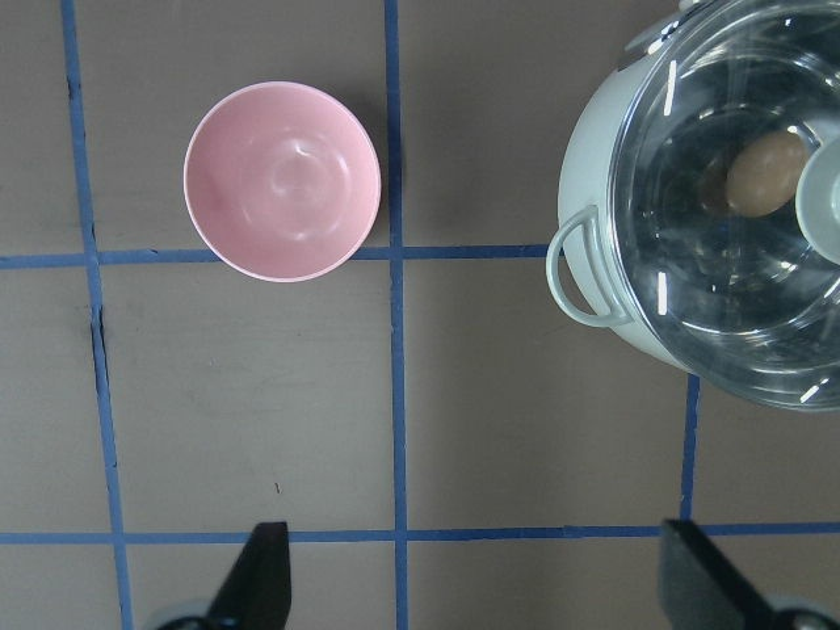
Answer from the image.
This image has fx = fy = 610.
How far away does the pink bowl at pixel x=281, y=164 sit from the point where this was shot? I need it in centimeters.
About 45.7 centimeters

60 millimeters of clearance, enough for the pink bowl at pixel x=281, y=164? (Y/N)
N

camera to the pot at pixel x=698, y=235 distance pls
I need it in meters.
About 0.429 meters

